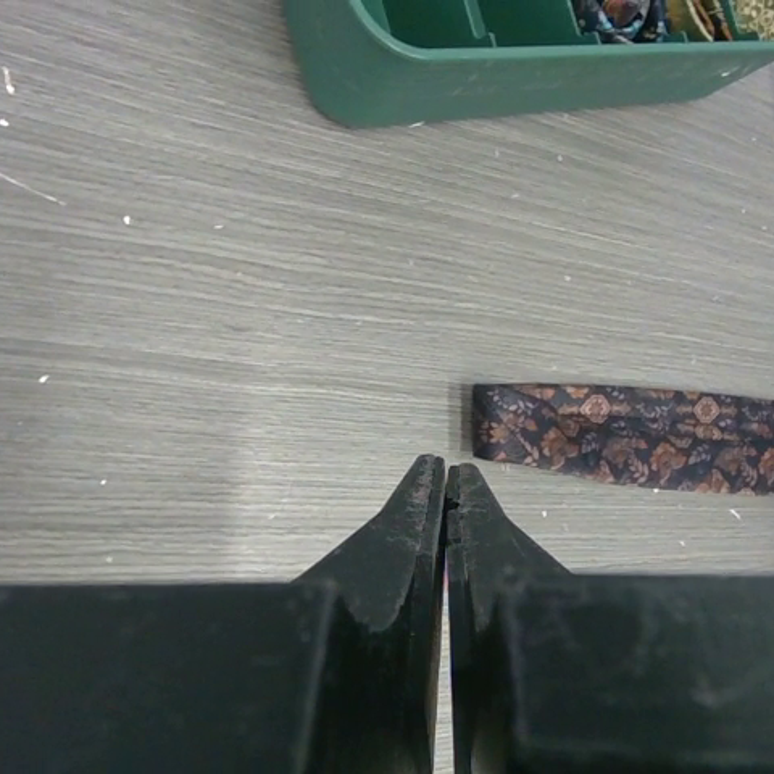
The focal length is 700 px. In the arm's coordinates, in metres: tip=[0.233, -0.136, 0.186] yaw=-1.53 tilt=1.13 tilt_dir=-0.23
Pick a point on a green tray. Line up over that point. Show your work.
Green tray: pixel (405, 60)
Spot straight below the gripper: (254, 497)
Offset right in the image ≈ 0.028 m
Offset up in the image ≈ 0.162 m
Image right, in the arm's axes = (cos(yaw), sin(yaw)) = (cos(-1.53), sin(-1.53)) = (0.041, -0.999)
Image up, in the arm's axes = (-sin(yaw), cos(yaw)) = (0.999, 0.041)
Move = offset right · image right + offset up · image up = 0.028 · (0.041, -0.999) + 0.162 · (0.999, 0.041) = (0.163, -0.021) m
Target = tip + move = (0.233, -0.136) + (0.163, -0.021) = (0.396, -0.157) m
Distance to move = √(0.163² + (-0.021)²) = 0.164 m
Lined up before moving (within 0.02 m)? 0.164 ≥ 0.02, so no
